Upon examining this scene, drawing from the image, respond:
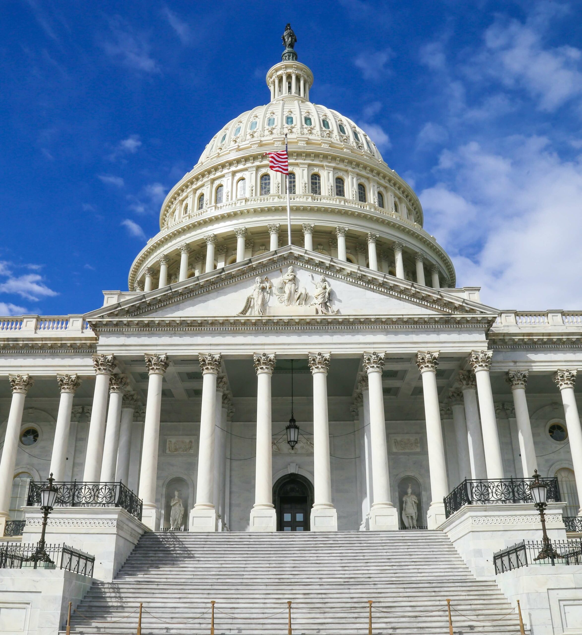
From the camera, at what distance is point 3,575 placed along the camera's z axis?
20.5 metres

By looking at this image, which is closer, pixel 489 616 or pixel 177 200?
pixel 489 616

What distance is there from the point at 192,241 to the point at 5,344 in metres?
22.9

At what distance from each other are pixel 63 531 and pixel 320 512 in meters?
11.3

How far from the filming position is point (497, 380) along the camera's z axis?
40656 mm

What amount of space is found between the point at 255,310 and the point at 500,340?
13.5m

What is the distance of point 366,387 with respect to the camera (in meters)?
38.2

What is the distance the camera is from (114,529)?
2564 cm

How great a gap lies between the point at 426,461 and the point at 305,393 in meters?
8.41

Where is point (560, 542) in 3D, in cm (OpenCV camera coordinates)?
(938, 783, 2445)

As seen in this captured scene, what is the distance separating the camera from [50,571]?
20422 millimetres

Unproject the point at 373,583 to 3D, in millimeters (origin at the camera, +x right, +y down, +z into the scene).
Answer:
(2780, 8990, 23719)

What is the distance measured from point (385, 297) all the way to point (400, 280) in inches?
46.4

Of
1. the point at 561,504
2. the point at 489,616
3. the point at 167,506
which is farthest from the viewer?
the point at 167,506

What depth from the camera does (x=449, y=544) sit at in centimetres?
2794

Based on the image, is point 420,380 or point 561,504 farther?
point 420,380

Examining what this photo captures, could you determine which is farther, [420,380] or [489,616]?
[420,380]

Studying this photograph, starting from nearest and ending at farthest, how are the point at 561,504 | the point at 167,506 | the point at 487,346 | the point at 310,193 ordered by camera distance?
1. the point at 561,504
2. the point at 487,346
3. the point at 167,506
4. the point at 310,193

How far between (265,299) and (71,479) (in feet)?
52.9

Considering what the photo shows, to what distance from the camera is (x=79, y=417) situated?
43062 mm

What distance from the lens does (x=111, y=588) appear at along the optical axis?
23312 mm

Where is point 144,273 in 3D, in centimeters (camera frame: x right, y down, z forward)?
(-1298, -386, 6231)

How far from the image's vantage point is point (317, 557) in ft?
86.7
